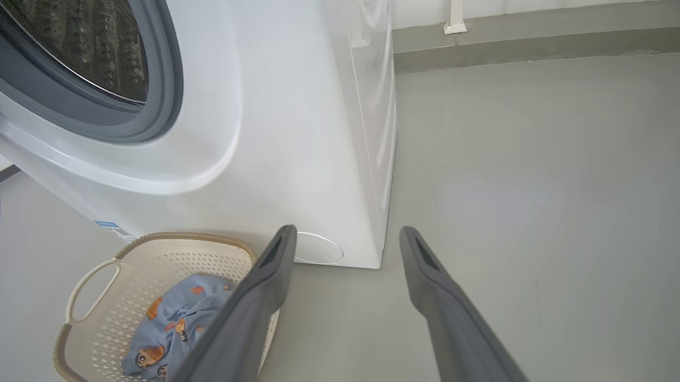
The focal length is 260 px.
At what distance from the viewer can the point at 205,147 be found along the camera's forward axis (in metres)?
0.310

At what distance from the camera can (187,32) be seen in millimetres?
205

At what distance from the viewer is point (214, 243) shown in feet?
1.388

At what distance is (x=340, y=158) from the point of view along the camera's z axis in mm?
255

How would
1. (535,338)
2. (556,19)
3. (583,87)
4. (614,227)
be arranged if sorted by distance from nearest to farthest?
(535,338) → (614,227) → (583,87) → (556,19)

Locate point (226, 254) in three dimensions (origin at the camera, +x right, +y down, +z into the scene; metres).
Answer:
(-0.184, 0.106, 0.431)

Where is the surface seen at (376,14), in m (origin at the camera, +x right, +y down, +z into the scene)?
(0.052, -0.236, 0.346)

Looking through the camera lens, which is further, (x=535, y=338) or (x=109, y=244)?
(x=109, y=244)

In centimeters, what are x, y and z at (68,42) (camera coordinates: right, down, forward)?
(-41.0, -22.6, 37.3)

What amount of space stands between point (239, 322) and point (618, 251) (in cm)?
55.1

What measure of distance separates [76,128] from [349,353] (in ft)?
1.584

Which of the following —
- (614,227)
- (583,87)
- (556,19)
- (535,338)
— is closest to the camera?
(535,338)

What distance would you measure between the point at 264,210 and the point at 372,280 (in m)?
0.216

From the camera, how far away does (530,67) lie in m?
0.765

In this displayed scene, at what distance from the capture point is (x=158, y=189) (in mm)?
381

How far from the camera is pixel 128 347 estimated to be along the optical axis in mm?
416

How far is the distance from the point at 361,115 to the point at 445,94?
0.628m

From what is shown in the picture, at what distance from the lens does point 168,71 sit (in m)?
0.237

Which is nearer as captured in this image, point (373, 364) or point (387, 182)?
point (373, 364)

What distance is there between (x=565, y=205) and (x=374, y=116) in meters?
0.394

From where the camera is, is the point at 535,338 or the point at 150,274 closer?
the point at 535,338

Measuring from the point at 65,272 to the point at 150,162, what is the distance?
0.556m

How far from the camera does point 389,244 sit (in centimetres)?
47.6
